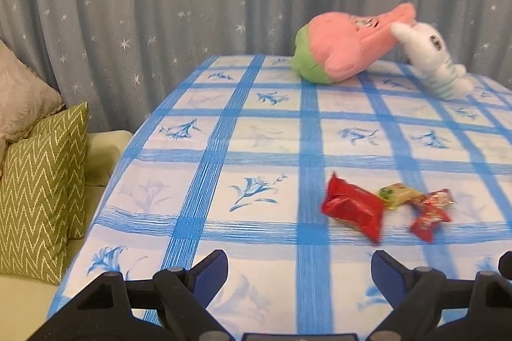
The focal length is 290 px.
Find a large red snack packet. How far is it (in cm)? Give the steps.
Pixel: (348, 203)
Opposite edges: (326, 191), (381, 222)
Apparent size = √((381 − 326)² + (222 − 191)²) = 63 px
Actual size ≈ 5.5 cm
Distance = focal length × actual size ÷ apparent size = 290 × 5.5 ÷ 63 = 25.3 cm
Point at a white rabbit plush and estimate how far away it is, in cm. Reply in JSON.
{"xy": [446, 79], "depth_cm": 45.0}
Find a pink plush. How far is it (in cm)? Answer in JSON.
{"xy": [337, 44], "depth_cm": 43.1}
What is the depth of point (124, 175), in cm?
29.8
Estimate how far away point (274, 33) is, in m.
0.660
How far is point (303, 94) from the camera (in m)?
0.466
